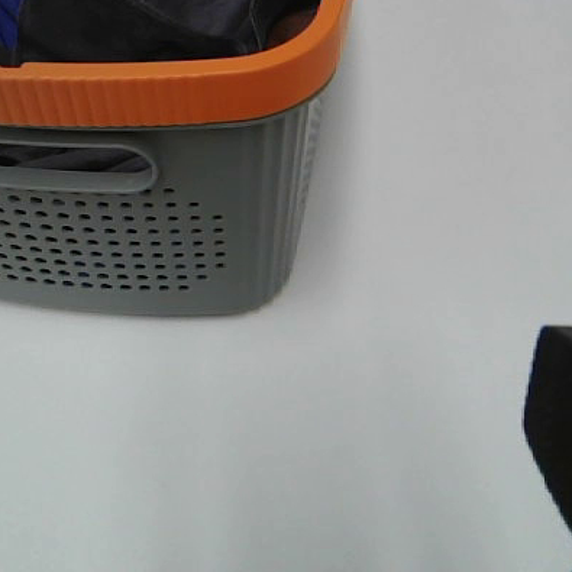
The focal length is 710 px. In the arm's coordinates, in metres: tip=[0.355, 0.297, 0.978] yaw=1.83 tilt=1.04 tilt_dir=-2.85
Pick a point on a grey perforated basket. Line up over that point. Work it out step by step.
Grey perforated basket: pixel (91, 226)
Going straight down, the gripper lands: below the image
Offset right in the image ~ -0.077 m
Offset up in the image ~ 0.147 m
Image right, in the arm's axes = (cos(yaw), sin(yaw)) = (cos(1.83), sin(1.83)) = (-0.256, 0.967)
Image up, in the arm's axes = (-sin(yaw), cos(yaw)) = (-0.967, -0.256)
Move = offset right * image right + offset up * image up = -0.077 * (-0.256, 0.967) + 0.147 * (-0.967, -0.256) = (-0.122, -0.112) m
New position = tip + move = (0.355, 0.297) + (-0.122, -0.112) = (0.233, 0.185) m
Length of the move = sqrt((-0.122)**2 + (-0.112)**2) = 0.166 m
Lined up before moving (within 0.02 m)? 0.166 >= 0.02, so no
